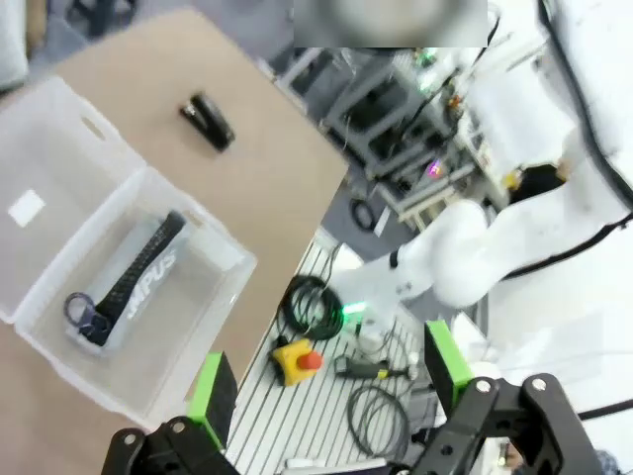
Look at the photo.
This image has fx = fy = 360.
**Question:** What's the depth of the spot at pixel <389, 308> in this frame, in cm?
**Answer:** 84.1 cm.

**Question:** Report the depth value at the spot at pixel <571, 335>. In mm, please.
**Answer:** 806 mm.

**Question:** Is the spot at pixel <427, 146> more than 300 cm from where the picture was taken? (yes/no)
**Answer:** No.

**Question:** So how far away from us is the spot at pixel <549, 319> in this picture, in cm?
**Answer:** 202.3 cm.

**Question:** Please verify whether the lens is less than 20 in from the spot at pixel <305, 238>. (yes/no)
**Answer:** No.

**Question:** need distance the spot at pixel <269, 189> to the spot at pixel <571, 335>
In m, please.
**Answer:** 0.903 m.

